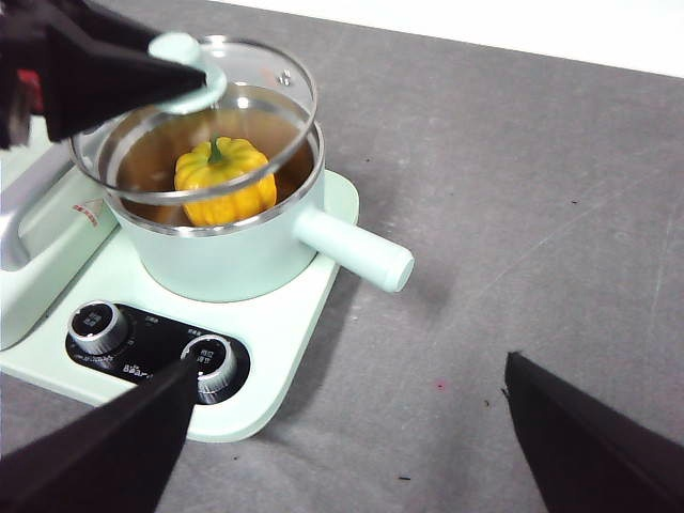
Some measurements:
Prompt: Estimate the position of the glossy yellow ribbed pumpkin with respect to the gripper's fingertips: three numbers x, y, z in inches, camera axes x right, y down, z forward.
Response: [-4.1, -4.1, 10.2]

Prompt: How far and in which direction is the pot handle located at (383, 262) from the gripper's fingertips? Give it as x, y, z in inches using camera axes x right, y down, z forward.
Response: [0.8, -1.0, 7.3]

